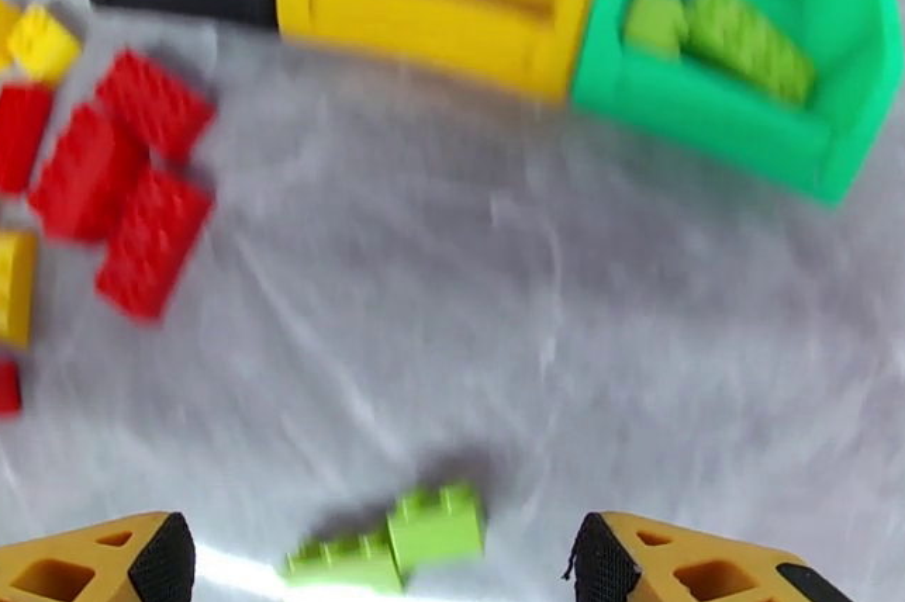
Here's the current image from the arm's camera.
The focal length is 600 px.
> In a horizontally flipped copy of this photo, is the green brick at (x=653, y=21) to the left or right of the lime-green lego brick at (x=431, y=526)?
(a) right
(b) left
b
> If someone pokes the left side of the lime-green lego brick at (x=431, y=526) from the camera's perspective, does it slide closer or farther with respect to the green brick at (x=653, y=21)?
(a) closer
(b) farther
a
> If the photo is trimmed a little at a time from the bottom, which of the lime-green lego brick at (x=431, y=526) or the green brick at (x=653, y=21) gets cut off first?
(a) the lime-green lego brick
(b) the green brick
a
